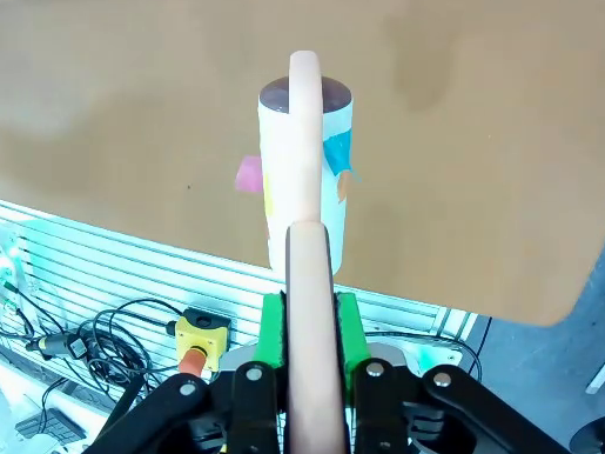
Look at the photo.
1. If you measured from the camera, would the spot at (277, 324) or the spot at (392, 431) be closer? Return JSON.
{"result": "spot at (392, 431)"}
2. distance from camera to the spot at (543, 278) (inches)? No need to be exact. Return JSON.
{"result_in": 16}
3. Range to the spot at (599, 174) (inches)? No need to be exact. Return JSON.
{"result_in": 14}
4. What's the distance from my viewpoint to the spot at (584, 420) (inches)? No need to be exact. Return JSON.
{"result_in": 53}
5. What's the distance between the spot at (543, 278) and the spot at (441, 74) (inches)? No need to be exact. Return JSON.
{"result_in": 10}
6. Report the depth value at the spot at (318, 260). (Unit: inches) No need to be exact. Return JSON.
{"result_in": 6}
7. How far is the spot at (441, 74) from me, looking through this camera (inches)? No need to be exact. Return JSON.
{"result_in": 14}
